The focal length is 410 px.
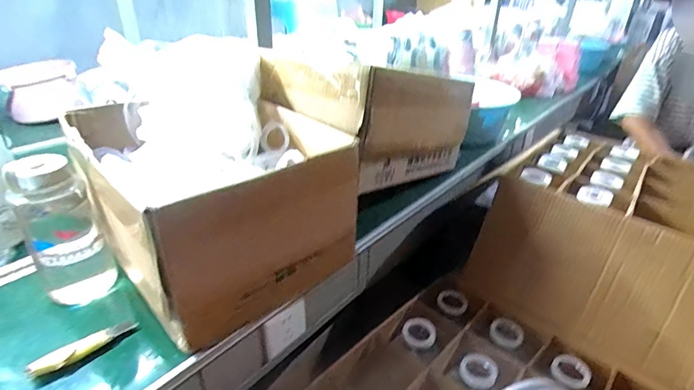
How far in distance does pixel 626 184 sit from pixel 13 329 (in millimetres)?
1071

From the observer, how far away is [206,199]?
1.365 feet

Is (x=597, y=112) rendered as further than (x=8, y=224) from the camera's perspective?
Yes

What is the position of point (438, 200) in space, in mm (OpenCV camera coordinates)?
(203, 12, 905)

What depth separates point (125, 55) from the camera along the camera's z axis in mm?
686

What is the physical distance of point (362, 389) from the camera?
699 millimetres

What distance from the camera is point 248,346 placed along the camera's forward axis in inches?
23.73

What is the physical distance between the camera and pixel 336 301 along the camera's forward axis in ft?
2.44

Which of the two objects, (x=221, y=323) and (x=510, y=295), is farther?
(x=510, y=295)

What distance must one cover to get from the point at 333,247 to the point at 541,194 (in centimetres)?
41.7

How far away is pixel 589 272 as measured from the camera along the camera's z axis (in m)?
0.71

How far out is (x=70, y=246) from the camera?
0.66 m

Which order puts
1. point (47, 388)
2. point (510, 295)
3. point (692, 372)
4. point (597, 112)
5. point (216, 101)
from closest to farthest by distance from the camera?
point (47, 388), point (692, 372), point (510, 295), point (216, 101), point (597, 112)

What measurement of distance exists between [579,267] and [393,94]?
1.476 feet

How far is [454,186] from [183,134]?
1.956 feet

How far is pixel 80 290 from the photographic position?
595mm

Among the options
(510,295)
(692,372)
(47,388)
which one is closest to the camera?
(47,388)

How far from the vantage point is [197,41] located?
793 mm

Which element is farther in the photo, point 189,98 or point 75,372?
point 189,98

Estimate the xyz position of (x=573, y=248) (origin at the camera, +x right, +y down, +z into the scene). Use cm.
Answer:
(40.6, 9.5, 73.0)

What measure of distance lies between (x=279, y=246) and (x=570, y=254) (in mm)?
535

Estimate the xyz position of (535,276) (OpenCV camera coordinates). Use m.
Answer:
(0.354, 0.154, 0.765)

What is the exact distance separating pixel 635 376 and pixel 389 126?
57.5 cm
